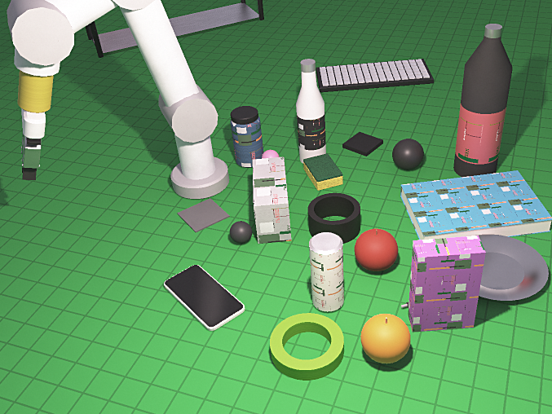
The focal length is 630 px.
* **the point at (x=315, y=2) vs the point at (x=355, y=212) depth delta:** 105 cm
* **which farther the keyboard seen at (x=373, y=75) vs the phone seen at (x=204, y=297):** The keyboard
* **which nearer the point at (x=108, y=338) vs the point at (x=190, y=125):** The point at (x=108, y=338)
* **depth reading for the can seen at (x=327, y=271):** 98 cm
